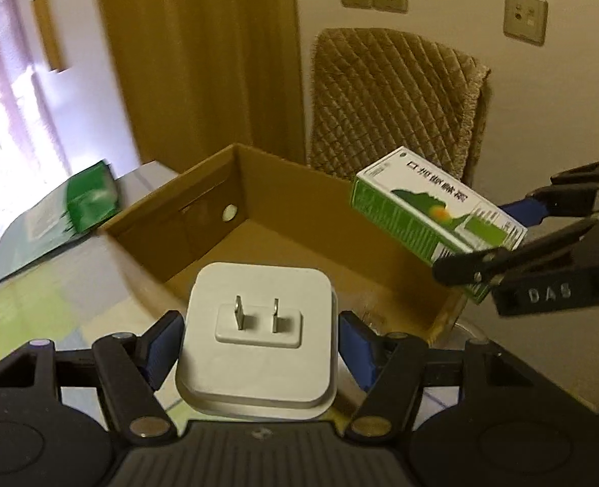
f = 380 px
<question>How far does the desk near column 32, row 308 lie from the point of view of this shot in cm? Use a full sentence.</question>
<answer>From where the picture was taken, the desk near column 32, row 308 is about 43.6 centimetres away.</answer>
<question>Locate a green packet with one point.</question>
<answer>column 90, row 202</answer>
<question>Locate a cardboard box with one point.</question>
<answer>column 189, row 217</answer>
<question>Tell me if the white charger is nearer to the camera than 30 centimetres.</question>
<answer>yes</answer>
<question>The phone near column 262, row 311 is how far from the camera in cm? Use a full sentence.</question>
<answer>I can't spot any phone.</answer>
